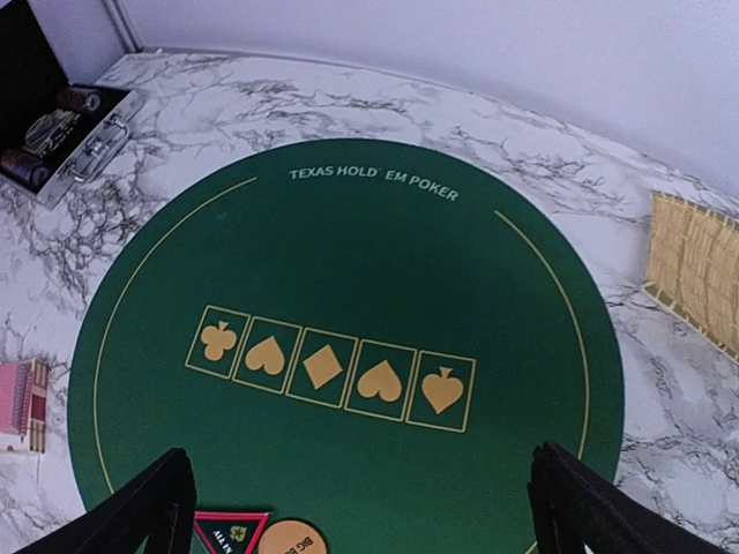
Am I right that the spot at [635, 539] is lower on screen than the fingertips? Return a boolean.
true
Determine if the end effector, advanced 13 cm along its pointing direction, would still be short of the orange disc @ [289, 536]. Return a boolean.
false
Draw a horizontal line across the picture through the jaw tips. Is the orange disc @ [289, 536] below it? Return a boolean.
true
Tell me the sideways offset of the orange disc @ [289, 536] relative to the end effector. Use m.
left 0.05
